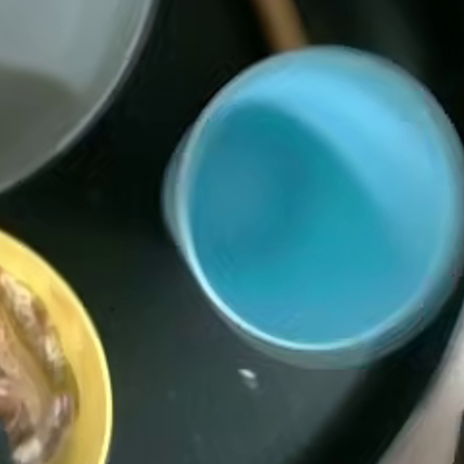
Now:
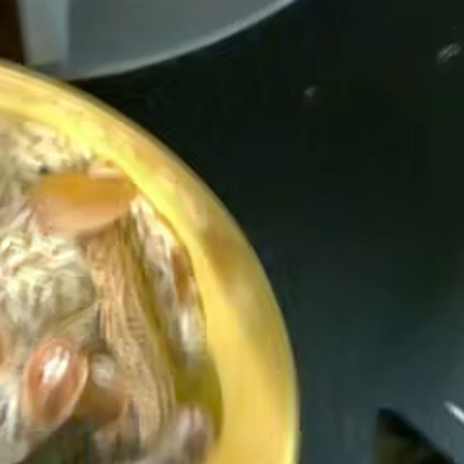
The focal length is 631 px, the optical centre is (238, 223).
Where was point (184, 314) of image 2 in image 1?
[47, 340]
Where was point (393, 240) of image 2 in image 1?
[172, 269]
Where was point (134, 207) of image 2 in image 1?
[2, 280]
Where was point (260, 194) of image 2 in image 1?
[81, 258]
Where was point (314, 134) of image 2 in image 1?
[106, 215]
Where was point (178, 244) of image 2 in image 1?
[34, 297]
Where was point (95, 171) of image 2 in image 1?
out of view
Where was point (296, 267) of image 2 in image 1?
[115, 299]
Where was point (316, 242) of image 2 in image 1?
[124, 281]
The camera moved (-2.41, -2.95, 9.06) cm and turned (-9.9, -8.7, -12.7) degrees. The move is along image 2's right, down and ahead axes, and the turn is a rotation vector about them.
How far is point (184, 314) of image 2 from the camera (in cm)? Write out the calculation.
In image 1: (47, 340)
Lens distortion: small
Corrected for the turn = (47, 340) rotated by (9.9, 8.7, 12.7) degrees = (141, 196)
Parallax in y = 196 − 314 = -118 px
Pixels from centre = 196 − 223 = -27 px
Depth = (focal length × move down − pixels from centre × move ahead) / parallax = (631 × (-2.95) − (-27) × 9.06) / (-118) = (-1861.45 − (-244.62)) / (-118) = -1616.83 / (-118) = 13.7 cm
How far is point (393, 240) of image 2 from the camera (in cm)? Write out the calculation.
In image 1: (172, 269)
Lens distortion: small
Corrected for the turn = (172, 269) rotated by (9.9, 8.7, 12.7) degrees = (271, 155)
Parallax in x = 271 − 393 = -122 px
Pixels from centre = 271 − 238 = 33 px
Depth = (focal length × move right − pixels from centre × move ahead) / parallax = (631 × (-2.41) − 33 × 9.06) / (-122) = (-1520.71 − 298.98) / (-122) = -1819.69 / (-122) = 14.9 cm
